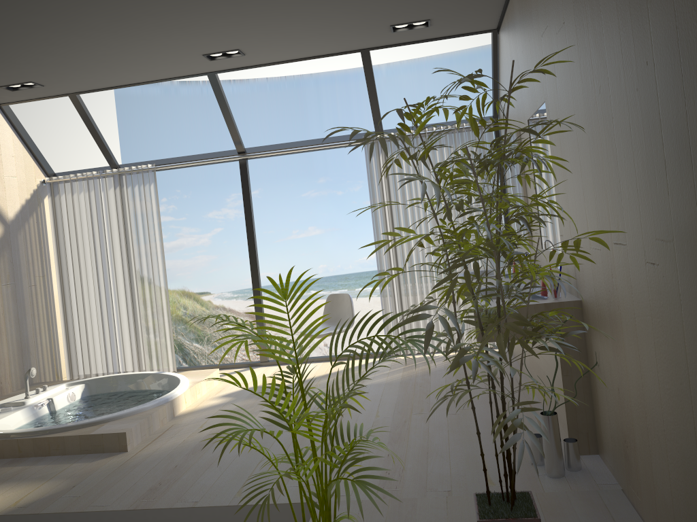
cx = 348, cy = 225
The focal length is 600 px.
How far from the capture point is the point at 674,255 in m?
1.74

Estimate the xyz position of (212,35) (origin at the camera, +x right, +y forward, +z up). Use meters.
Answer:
(-0.98, 4.36, 1.37)

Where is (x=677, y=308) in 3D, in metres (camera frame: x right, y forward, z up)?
(0.96, 1.77, -0.24)

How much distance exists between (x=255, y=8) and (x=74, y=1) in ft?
3.56

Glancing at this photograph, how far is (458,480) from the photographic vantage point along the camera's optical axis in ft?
9.42

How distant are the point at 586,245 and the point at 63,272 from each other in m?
5.21

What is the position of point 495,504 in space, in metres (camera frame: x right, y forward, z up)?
(0.50, 2.04, -0.95)

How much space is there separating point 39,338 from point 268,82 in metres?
11.5

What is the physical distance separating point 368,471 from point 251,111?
1392cm

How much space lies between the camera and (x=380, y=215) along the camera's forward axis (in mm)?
5675

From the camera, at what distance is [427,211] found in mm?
5561

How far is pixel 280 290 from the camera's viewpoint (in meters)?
1.87

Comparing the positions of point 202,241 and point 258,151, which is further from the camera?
point 202,241

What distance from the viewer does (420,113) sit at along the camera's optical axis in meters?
2.01

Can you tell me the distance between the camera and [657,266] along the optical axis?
1898mm

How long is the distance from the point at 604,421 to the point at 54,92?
5.09 metres

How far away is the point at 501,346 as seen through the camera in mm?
1655

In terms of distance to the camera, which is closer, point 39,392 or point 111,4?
point 111,4

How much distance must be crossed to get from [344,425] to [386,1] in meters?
2.82

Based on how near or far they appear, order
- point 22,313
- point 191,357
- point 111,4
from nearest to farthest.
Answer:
point 111,4
point 22,313
point 191,357

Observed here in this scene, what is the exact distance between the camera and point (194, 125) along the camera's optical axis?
15649mm

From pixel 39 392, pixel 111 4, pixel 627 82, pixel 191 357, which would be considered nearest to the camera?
pixel 627 82

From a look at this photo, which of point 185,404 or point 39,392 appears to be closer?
point 185,404
